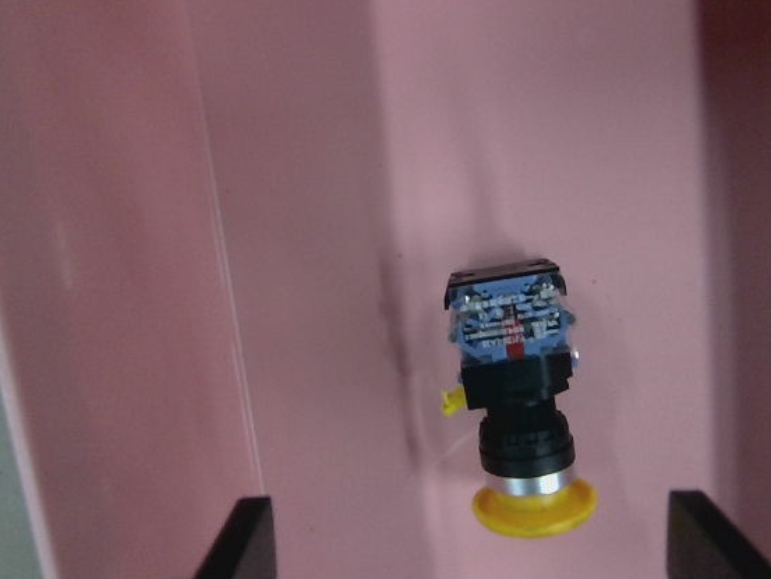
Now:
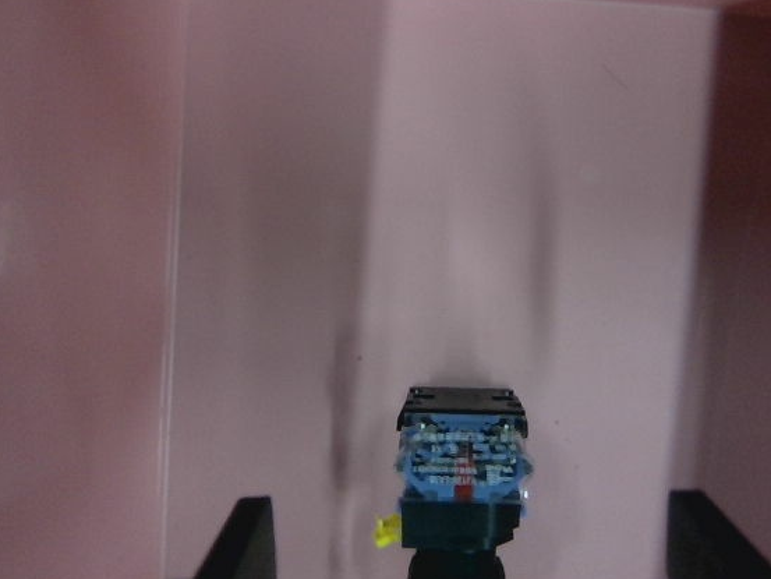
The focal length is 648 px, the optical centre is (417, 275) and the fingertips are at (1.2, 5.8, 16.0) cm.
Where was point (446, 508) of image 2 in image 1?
[502, 367]
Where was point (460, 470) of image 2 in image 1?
[509, 331]
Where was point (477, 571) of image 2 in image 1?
[541, 419]
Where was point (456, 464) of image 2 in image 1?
[504, 326]
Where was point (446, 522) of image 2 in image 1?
[504, 380]
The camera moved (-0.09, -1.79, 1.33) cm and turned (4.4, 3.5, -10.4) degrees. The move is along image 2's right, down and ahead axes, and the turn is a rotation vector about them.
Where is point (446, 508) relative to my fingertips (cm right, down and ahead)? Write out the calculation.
Same point in image 1: (502, 367)
Lens distortion: small
Corrected for the turn = (502, 367) rotated by (-4.4, -3.5, 10.4) degrees = (440, 428)
Parallax in y = 428 − 508 = -80 px
Pixels from centre = 428 − 275 = 153 px
Depth = (focal length × move down − pixels from centre × move ahead) / parallax = (648 × (-1.79) − 153 × 1.33) / (-80) = (-1159.92 − 203.49) / (-80) = -1363.41 / (-80) = 17.0 cm
Right of the camera = (x − centre x) × depth / focal length = (446 − 417) × 17.0 / 648 = 0.8 cm
Down from the camera = (y − centre y) × depth / focal length = (508 − 275) × 17.0 / 648 = 6.1 cm
From the fingertips = (right, down, depth) − fingertips = (0.8, 6.1, 17.0) − (1.2, 5.8, 16.0) = (-0.4, 0.3, 1.0) cm
Between the fingers? maybe
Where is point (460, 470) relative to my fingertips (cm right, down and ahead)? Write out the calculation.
Same point in image 1: (509, 331)
Lens distortion: small
Corrected for the turn = (509, 331) rotated by (-4.4, -3.5, 10.4) degrees = (454, 393)
Parallax in y = 393 − 470 = -77 px
Pixels from centre = 393 − 275 = 118 px
Depth = (focal length × move down − pixels from centre × move ahead) / parallax = (648 × (-1.79) − 118 × 1.33) / (-77) = (-1159.92 − 156.94) / (-77) = -1316.86 / (-77) = 17.1 cm
Right of the camera = (x − centre x) × depth / focal length = (460 − 417) × 17.1 / 648 = 1.1 cm
Down from the camera = (y − centre y) × depth / focal length = (470 − 275) × 17.1 / 648 = 5.1 cm
From the fingertips = (right, down, depth) − fingertips = (1.1, 5.1, 17.1) − (1.2, 5.8, 16.0) = (-0.1, -0.7, 1.1) cm
Between the fingers? maybe
